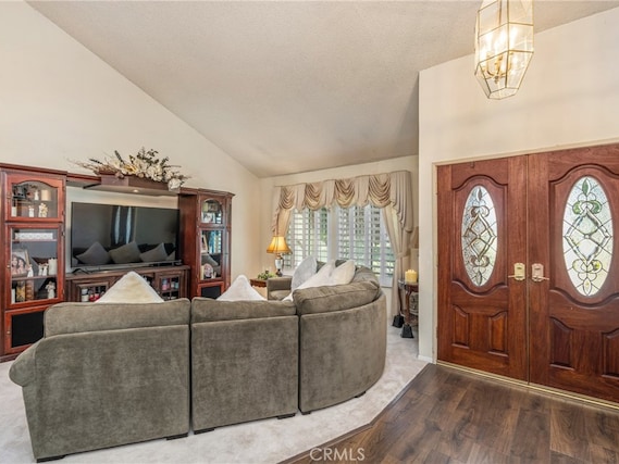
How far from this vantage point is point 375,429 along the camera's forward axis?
7.18ft

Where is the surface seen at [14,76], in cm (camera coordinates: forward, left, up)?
(361, 347, 183)

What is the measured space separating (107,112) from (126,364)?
4006 millimetres

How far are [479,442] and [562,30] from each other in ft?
10.8

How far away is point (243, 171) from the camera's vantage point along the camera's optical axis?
21.0 ft

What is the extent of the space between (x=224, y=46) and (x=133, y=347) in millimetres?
3235

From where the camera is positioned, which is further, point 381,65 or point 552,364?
point 381,65

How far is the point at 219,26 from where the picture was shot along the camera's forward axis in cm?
328

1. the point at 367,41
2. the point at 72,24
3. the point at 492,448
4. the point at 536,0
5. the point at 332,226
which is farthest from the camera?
the point at 332,226

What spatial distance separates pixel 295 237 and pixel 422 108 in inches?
136

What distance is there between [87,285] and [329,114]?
3.90m

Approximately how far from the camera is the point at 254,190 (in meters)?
6.67

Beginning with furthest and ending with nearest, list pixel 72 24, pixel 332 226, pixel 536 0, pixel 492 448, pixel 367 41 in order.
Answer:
1. pixel 332 226
2. pixel 72 24
3. pixel 367 41
4. pixel 536 0
5. pixel 492 448

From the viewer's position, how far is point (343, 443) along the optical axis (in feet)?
6.63

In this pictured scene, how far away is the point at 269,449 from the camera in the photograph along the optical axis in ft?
6.39

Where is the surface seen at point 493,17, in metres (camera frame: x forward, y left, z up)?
(1.62, -0.93, 1.08)

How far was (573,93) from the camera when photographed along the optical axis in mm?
2683

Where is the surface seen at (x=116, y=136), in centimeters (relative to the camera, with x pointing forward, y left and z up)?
(455, 284, 141)

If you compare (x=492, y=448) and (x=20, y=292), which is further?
(x=20, y=292)

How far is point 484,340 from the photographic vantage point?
3.08 metres

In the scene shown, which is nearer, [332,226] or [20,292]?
[20,292]

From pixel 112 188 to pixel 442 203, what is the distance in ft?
13.7

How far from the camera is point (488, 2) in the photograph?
164 cm
